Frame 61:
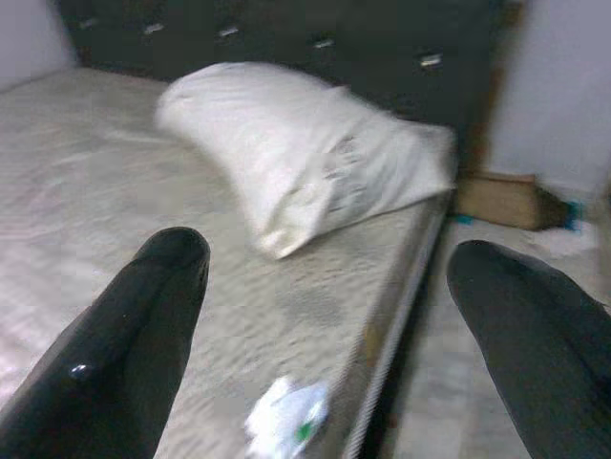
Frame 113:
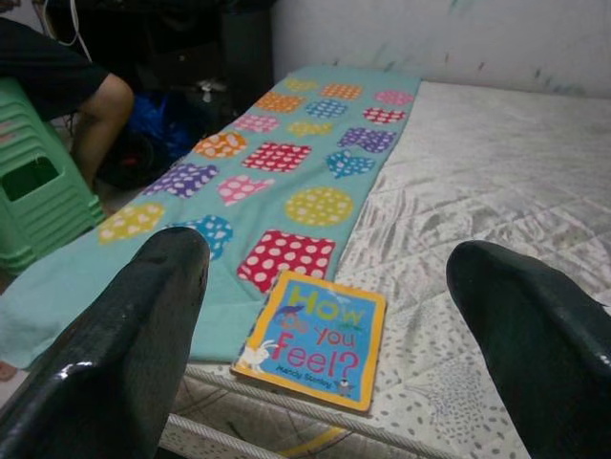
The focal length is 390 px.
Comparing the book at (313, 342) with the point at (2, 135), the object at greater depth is the point at (2, 135).
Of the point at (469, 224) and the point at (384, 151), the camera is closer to the point at (469, 224).
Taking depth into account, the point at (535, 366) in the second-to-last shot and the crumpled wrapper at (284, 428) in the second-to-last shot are 38 cm apart.
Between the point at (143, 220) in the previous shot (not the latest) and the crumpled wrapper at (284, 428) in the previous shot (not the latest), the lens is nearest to the crumpled wrapper at (284, 428) in the previous shot (not the latest).
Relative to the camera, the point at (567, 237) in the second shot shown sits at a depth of 72 cm.
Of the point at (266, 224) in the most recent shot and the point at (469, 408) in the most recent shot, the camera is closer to the point at (469, 408) in the most recent shot.
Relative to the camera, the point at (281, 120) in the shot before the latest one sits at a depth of 70 cm.
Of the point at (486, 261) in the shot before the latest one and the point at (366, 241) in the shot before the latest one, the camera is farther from the point at (366, 241) in the shot before the latest one.
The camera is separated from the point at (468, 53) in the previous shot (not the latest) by 91 cm.
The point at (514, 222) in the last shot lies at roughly 76 cm from the camera.
